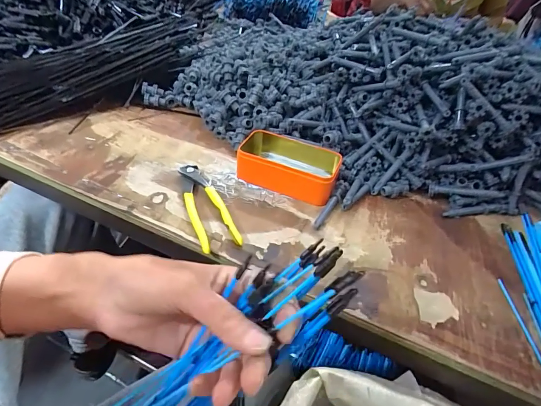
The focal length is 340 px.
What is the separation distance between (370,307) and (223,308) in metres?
0.215

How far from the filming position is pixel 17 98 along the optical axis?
1.815ft

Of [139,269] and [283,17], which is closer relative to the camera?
[139,269]

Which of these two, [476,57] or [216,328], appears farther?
[476,57]

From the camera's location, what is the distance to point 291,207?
1.573 feet

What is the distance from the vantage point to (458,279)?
40.6 centimetres

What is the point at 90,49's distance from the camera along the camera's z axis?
24.99 inches

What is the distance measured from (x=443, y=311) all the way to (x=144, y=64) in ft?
2.068

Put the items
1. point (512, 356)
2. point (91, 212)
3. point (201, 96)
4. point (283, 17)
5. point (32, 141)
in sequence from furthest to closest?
point (283, 17) > point (201, 96) > point (32, 141) > point (91, 212) > point (512, 356)

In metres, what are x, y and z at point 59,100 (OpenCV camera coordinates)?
(-0.348, -0.170, 0.563)

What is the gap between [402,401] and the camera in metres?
0.330

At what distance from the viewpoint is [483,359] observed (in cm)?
33.5

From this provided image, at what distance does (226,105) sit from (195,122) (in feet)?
0.244

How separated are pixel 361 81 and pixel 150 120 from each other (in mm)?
371

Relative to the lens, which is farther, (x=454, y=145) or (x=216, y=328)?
(x=454, y=145)

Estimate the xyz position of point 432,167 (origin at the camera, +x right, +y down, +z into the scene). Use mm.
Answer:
(237, -52, 498)

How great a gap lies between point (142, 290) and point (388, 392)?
0.863 feet

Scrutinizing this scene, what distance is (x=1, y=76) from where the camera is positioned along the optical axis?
1.823 feet

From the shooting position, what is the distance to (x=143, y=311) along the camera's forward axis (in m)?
0.224

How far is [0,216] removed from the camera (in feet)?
1.575

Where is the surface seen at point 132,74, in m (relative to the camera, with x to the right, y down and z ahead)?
(-0.254, -0.237, 0.626)

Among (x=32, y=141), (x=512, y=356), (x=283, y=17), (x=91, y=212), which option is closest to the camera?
(x=512, y=356)

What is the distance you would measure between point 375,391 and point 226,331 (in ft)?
0.695
